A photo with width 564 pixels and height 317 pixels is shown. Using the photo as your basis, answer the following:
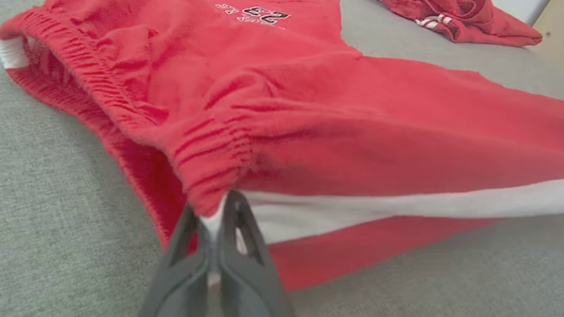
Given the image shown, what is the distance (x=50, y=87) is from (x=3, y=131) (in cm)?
3.4

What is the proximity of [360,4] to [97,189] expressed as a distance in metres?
0.41

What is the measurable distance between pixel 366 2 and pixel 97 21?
379mm

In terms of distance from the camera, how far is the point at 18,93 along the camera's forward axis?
19.0 cm

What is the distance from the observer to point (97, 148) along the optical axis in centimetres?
18.1

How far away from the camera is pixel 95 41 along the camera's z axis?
18.4cm

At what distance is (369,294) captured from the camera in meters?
0.18

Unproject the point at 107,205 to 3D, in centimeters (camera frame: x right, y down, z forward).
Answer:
(-7.3, 2.0, 16.2)

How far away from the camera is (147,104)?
0.17 m

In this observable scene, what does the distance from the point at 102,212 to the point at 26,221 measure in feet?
0.10

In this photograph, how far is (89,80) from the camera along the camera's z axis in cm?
16.2

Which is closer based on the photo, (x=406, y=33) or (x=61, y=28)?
(x=61, y=28)

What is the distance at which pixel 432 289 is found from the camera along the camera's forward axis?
201 mm

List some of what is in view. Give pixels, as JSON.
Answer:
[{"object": "garment", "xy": [261, 109]}]

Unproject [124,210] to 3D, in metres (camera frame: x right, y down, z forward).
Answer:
(-0.066, 0.022, 0.163)

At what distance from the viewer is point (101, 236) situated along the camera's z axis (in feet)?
0.50
